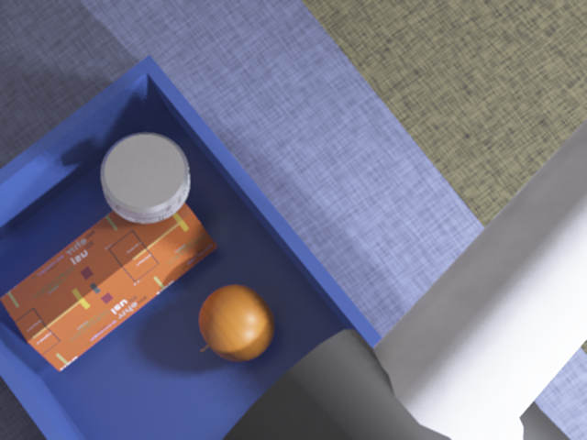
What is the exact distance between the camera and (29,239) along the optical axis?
150.7cm

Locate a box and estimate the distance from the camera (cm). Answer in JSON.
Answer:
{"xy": [103, 281], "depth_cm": 139.7}

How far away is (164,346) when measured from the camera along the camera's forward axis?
1.465 metres

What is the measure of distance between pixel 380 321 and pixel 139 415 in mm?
260

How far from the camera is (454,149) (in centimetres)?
224.1

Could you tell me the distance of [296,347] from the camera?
1451 millimetres

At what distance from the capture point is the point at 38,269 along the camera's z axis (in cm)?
143.2

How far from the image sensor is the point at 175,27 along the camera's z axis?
1.552 m

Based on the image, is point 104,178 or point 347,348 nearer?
point 347,348

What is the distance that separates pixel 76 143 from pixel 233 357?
26.5 centimetres

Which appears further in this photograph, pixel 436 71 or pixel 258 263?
pixel 436 71

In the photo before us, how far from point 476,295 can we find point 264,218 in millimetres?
644

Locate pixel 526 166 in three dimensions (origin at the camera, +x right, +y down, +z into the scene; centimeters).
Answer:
(36.0, -8.3, 222.3)

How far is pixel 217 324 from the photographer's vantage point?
139.0cm

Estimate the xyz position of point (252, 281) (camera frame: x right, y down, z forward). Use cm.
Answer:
(-4.2, 6.3, 147.2)

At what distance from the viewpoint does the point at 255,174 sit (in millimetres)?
1503

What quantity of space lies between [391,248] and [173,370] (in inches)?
9.95
